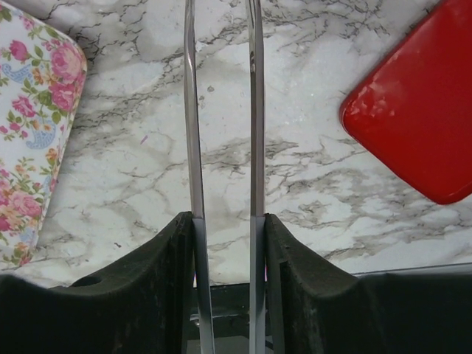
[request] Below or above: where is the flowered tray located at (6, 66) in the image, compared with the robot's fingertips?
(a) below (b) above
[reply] (b) above
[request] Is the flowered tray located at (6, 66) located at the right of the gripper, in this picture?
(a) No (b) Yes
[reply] (a) No
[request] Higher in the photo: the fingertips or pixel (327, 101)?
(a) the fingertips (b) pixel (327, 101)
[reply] (b) pixel (327, 101)
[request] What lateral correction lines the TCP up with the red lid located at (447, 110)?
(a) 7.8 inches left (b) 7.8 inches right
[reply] (b) 7.8 inches right
